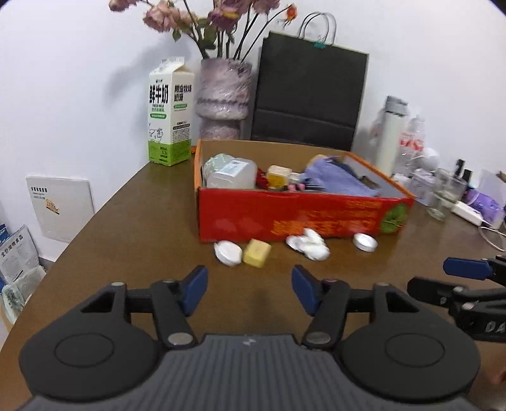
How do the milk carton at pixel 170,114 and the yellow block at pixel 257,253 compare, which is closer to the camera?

the yellow block

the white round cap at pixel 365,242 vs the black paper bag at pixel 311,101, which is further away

the black paper bag

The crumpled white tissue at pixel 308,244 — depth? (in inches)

10.4 in

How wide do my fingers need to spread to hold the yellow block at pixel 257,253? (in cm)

2.6 cm

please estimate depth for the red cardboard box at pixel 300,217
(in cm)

27.4 cm

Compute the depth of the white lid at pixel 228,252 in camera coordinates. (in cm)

24.5 cm

